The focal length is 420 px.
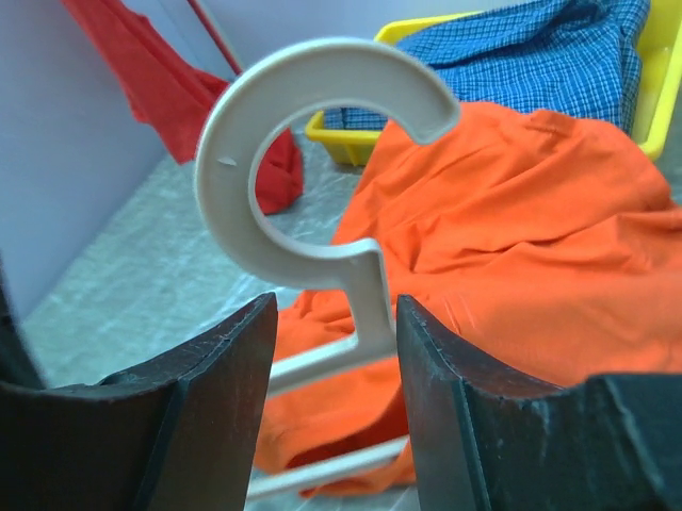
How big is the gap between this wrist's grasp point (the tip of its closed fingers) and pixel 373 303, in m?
0.015

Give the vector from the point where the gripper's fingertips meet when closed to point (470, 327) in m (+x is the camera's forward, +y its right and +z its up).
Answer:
(0.137, 0.088, -0.032)

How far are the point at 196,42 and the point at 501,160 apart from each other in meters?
0.730

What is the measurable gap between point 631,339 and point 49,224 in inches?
31.24

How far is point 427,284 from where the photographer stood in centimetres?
37.5

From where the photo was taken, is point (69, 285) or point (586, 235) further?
point (69, 285)

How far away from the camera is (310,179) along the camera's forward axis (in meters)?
0.564

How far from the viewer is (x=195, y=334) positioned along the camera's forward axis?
0.474 m

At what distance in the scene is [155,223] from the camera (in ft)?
2.140

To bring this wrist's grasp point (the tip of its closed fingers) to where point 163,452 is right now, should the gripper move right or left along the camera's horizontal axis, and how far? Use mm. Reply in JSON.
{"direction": "left", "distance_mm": 22}

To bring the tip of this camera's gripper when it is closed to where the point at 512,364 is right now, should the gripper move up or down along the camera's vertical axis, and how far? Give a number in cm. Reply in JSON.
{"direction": "down", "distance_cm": 5.5}

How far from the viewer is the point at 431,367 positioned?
0.084m

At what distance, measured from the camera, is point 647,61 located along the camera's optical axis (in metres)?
0.452

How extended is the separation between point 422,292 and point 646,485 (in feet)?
1.133

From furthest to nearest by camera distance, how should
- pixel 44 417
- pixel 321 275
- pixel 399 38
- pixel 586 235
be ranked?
pixel 399 38
pixel 586 235
pixel 321 275
pixel 44 417

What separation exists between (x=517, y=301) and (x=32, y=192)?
0.721 m

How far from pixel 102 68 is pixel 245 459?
0.814m

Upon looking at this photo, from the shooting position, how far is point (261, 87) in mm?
101

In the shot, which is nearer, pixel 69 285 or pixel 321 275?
pixel 321 275

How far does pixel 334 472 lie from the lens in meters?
0.240

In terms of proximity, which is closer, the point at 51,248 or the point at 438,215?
the point at 438,215

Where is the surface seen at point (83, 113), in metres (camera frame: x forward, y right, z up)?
(0.697, -0.448, 0.236)

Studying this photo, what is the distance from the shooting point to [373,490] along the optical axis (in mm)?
299

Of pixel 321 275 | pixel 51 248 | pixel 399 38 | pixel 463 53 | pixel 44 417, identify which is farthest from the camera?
pixel 51 248

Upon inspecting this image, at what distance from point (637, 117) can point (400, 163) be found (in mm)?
236

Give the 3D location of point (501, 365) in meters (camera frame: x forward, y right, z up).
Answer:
(0.085, 0.031, -0.023)

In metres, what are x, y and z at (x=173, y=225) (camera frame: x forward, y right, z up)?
(0.628, -0.266, 0.042)
